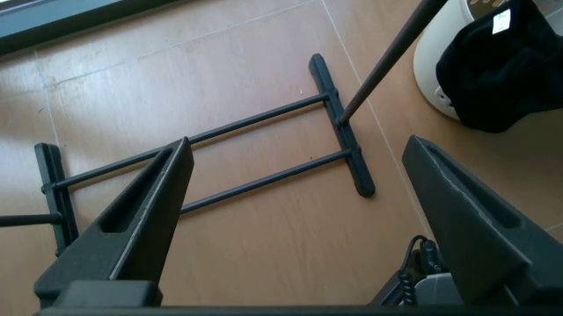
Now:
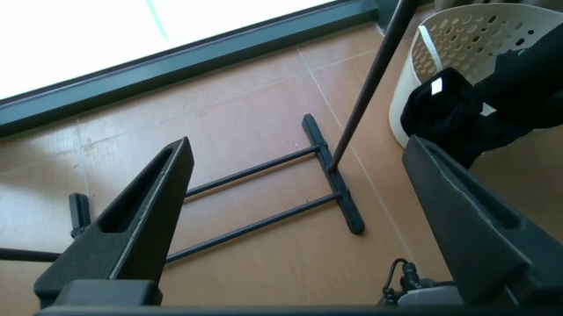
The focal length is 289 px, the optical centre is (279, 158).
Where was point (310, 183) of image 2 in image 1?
[315, 137]
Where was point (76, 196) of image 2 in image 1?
[44, 146]
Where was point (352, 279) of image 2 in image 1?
[357, 246]
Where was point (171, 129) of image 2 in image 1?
[153, 68]
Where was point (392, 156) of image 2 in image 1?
[413, 107]
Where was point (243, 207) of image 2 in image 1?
[238, 163]
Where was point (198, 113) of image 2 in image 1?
[184, 49]
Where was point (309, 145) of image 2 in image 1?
[316, 92]
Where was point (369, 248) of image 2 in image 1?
[379, 213]
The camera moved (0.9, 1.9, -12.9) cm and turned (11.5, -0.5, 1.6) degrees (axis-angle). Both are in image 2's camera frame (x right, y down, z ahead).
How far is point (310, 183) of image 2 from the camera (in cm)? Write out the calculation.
Same point in image 1: (315, 137)
Lens distortion: small
With the camera's turn undone = (315, 137) rotated by (-11.5, 0.5, -1.6) degrees = (318, 194)
Parallax in y = 194 - 183 = 11 px
Pixels from centre = 194 - 158 = 36 px
Depth = (focal length * move down - pixels from centre * move ahead) / parallax = (289 * 1.9 - 36 * (-12.9)) / 11 = (549.1 - (-464.4)) / 11 = 1013.5 / 11 = 92.1 cm
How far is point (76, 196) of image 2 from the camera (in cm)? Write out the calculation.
Same point in image 1: (44, 146)
Lens distortion: small
With the camera's turn undone = (44, 146) rotated by (-11.5, 0.5, -1.6) degrees = (45, 211)
Parallax in x = 45 - 76 = -31 px
Pixels from centre = 45 - 279 = -234 px
Depth = (focal length * move right - pixels from centre * move ahead) / parallax = (289 * 0.9 - (-234) * (-12.9)) / (-31) = (260.1 - 3018.6) / (-31) = -2758.5 / (-31) = 89.0 cm
